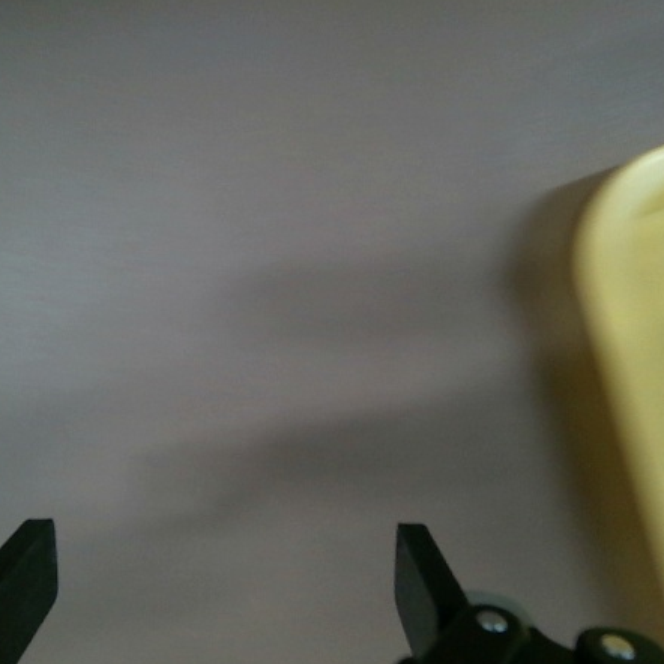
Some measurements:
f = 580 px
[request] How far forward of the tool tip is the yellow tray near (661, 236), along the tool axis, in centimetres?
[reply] 7 cm or so.
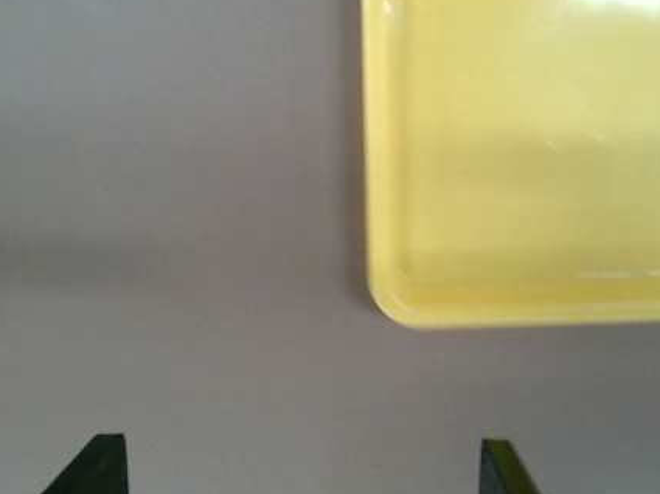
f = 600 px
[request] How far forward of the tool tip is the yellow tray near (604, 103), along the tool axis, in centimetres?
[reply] 27 cm or so.
